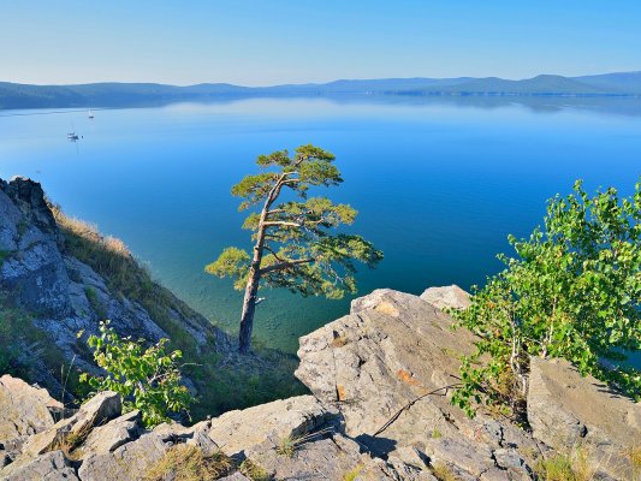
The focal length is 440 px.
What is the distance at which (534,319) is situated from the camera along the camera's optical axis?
11.5m

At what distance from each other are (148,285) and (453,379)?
16967mm

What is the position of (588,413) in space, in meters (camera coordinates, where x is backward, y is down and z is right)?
(-10.41, 4.15, 6.44)

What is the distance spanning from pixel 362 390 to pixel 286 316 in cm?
2197

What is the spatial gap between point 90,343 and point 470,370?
33.8 ft

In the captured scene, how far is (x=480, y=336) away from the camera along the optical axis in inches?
523

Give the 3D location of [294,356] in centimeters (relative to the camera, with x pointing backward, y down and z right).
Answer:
(-2898, 769, -174)

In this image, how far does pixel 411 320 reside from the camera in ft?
52.1

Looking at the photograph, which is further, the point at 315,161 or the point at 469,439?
the point at 315,161

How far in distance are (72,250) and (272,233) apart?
10000mm

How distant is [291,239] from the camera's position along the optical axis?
84.3 feet

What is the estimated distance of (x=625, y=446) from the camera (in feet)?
31.9

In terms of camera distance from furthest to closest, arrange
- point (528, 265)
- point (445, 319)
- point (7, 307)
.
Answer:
point (445, 319)
point (7, 307)
point (528, 265)

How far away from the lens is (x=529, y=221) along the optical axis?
192 ft

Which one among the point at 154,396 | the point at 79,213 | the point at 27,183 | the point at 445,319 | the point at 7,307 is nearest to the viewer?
the point at 154,396

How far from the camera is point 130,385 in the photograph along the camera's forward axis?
910 centimetres

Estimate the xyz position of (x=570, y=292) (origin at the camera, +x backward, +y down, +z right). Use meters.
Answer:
(-10.49, 1.27, 6.05)

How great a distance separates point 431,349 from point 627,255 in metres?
6.50

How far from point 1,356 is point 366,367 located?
33.3 feet

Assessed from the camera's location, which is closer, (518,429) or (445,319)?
(518,429)

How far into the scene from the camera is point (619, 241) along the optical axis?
1057 cm

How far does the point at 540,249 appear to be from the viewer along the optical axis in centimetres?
1126
